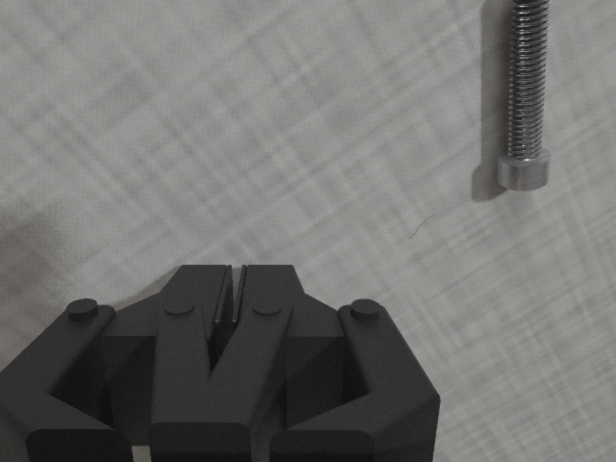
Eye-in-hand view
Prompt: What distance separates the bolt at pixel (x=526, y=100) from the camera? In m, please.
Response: It's roughly 0.095 metres from the lens.

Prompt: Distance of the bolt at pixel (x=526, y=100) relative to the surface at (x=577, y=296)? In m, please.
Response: My estimate is 0.060 metres.

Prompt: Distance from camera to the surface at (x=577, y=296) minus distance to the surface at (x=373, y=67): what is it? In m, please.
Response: The gap is 0.039 metres.

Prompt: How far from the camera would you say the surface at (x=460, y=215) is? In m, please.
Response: Roughly 0.113 metres.

